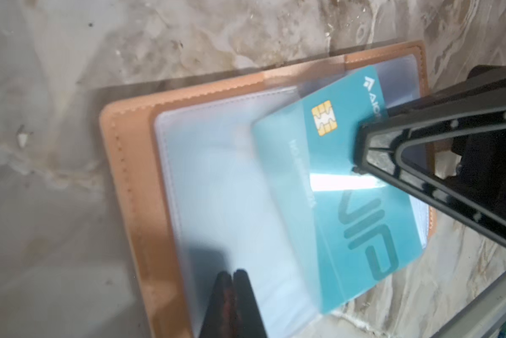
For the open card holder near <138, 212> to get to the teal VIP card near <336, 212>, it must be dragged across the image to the right.
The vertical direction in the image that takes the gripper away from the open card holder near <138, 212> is down.
